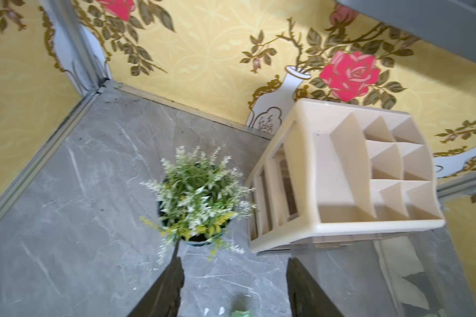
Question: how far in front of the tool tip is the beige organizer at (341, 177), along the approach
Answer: Only counting the approach direction, the beige organizer is forward of the fingertip plane by 17.4 centimeters.

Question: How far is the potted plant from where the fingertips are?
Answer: The straight-line distance between the gripper tips and the potted plant is 18.3 centimeters.

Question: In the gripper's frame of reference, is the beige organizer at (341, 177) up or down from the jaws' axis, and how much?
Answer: The up/down move of the end effector in its own frame that lines it up with the beige organizer at (341, 177) is 5.4 centimeters down.

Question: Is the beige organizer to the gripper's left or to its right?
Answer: In the photo, the beige organizer is found to the right of the gripper.

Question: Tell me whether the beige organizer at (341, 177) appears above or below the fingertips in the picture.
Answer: The beige organizer at (341, 177) appears above the fingertips in the picture.

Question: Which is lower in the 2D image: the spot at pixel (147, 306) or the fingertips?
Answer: The spot at pixel (147, 306) is lower in the 2D image.

